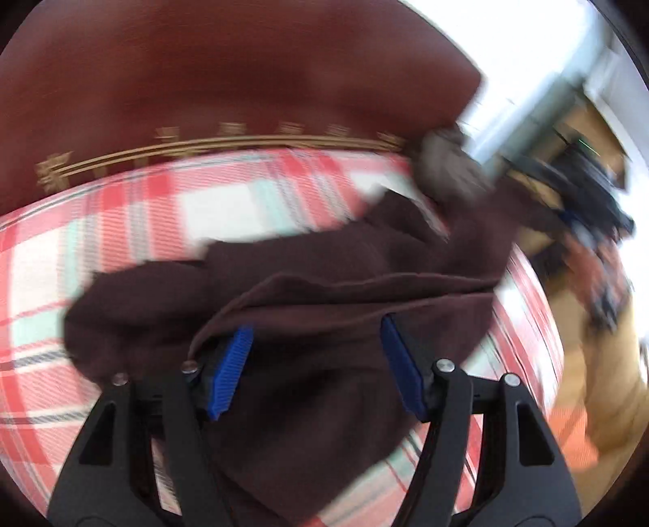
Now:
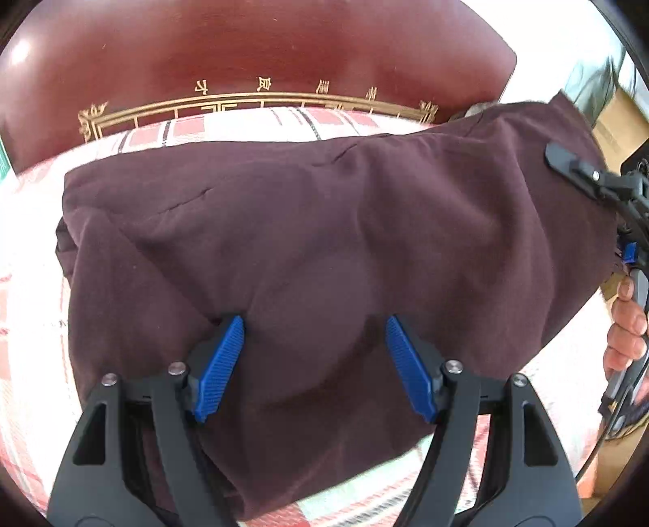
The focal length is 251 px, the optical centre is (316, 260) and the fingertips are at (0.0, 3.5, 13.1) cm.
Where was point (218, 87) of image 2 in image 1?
[184, 129]
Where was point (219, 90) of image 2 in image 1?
[185, 133]
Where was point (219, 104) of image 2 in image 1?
[184, 150]
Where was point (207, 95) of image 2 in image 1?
[172, 140]
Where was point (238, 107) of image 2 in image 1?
[204, 150]
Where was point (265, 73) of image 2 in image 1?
[232, 114]
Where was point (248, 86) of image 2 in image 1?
[214, 128]
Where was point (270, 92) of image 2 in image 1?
[236, 136]
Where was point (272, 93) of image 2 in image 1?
[238, 136]
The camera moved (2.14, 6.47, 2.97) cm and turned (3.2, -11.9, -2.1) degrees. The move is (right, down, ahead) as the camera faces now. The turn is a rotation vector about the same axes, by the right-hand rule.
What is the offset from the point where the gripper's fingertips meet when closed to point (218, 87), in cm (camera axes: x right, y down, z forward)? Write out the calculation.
Same point in image 1: (184, 129)
Lens distortion: too large to triangulate
Estimated depth ≈ 21.7 cm
Right of the camera ≈ -11.0 cm
Down from the camera ≈ -19.4 cm
Offset = (right, down, depth) − fingertips = (-11.0, -19.4, 21.7) − (0.0, 3.5, 13.1) = (-11.0, -22.9, 8.6) cm
Between the fingers? no
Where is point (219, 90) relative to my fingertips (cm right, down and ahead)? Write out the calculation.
Same point in image 1: (185, 133)
Lens distortion: too large to triangulate
Estimated depth ≈ 22.1 cm
Right of the camera ≈ -11.0 cm
Down from the camera ≈ -19.3 cm
Offset = (right, down, depth) − fingertips = (-11.0, -19.3, 22.1) − (0.0, 3.5, 13.1) = (-11.0, -22.8, 9.0) cm
Between the fingers? no
